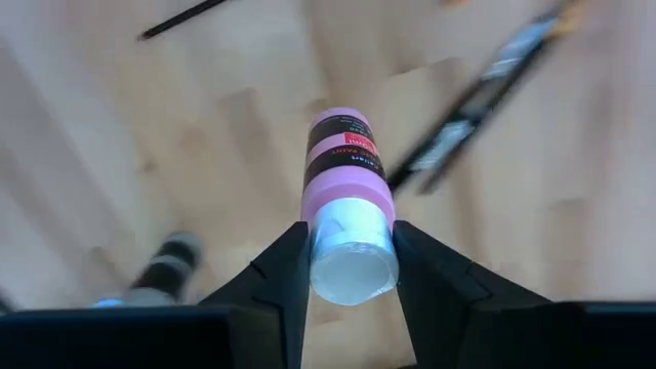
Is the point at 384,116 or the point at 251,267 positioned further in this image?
the point at 384,116

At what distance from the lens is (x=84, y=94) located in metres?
0.215

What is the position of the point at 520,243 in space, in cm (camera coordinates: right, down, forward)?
(15.7, 5.0, 26.9)

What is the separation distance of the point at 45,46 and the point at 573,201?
0.378 metres

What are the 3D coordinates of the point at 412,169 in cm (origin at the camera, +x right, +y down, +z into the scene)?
(6.1, -0.8, 23.7)

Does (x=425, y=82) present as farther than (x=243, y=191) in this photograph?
No

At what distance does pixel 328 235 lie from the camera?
0.308ft

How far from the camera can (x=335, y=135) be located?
0.136m

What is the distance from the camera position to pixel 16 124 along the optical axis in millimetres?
222

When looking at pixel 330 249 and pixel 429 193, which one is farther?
pixel 429 193

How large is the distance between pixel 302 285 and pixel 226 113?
0.167m

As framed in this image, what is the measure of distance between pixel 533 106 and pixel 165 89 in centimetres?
24.3

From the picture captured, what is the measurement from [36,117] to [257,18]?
0.538ft

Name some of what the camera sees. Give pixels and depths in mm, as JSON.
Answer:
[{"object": "pink bottle", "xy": [347, 178], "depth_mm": 111}]

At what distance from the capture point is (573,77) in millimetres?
213

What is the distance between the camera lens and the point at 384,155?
23.6 centimetres

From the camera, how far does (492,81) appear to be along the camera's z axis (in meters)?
0.213

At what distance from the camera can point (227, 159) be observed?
0.772 feet
